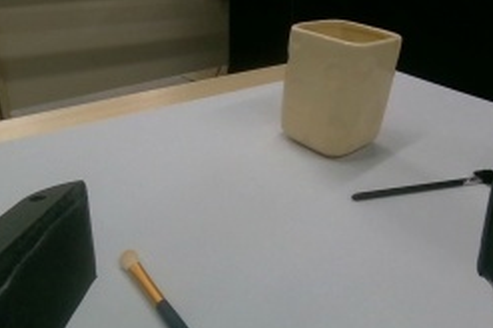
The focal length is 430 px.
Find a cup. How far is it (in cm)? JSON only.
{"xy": [342, 53], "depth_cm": 35.8}
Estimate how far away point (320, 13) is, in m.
1.283
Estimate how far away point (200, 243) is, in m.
0.293
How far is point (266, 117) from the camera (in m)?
0.485
